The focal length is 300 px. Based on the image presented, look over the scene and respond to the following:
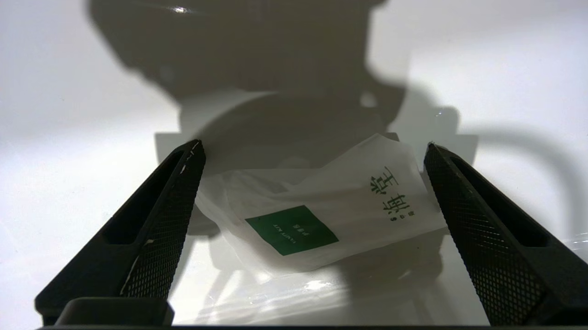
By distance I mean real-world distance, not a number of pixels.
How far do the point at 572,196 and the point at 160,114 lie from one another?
187 millimetres

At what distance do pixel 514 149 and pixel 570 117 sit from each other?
0.073ft

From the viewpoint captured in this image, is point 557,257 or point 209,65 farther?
point 209,65

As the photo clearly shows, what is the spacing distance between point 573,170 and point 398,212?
89 mm

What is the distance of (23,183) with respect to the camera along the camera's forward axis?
5.11 inches

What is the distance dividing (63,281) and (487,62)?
0.14 metres

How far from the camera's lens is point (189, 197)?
0.346ft

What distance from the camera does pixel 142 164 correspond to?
128 millimetres

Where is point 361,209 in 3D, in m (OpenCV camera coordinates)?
(0.025, 0.016, 0.110)

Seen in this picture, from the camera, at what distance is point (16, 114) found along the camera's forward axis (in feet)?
0.39

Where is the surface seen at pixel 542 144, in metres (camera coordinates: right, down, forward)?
(0.105, -0.008, 0.125)

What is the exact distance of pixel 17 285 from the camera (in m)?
0.15

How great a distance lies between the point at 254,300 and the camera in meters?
0.16

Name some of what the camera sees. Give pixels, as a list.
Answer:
- clear-and-white packet [331, 211]

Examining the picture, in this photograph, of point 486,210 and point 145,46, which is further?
point 145,46

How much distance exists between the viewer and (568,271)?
0.07 meters

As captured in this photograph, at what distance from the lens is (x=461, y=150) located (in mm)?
127

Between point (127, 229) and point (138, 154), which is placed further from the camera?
point (138, 154)
